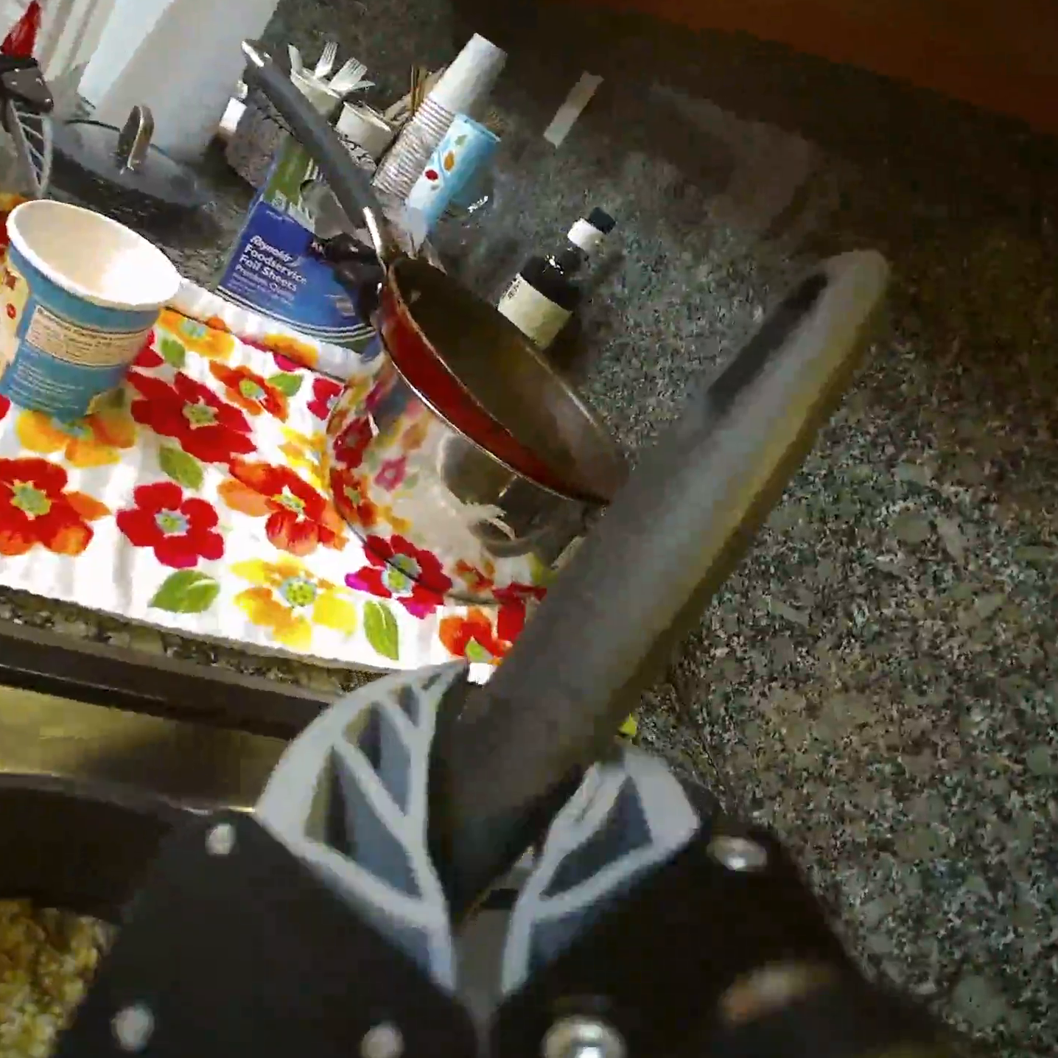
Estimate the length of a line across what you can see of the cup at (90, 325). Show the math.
Real span ≈ 7.3 cm
Edge pixels: (2, 281), (140, 350)
Span in the image = √((140 − 2)² + (350 − 281)²) = 154 px
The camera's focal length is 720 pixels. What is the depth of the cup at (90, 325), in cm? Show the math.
Depth = focal length × real span / span in the image = 720 × 7.3 / 154 = 34.1 cm
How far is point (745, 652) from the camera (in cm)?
48.8
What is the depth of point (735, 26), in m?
0.71
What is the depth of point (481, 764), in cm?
8.5
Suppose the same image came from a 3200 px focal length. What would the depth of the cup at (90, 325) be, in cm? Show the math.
Depth = focal length × real span / span in the image = 3200 × 7.3 / 154 = 151.7 cm
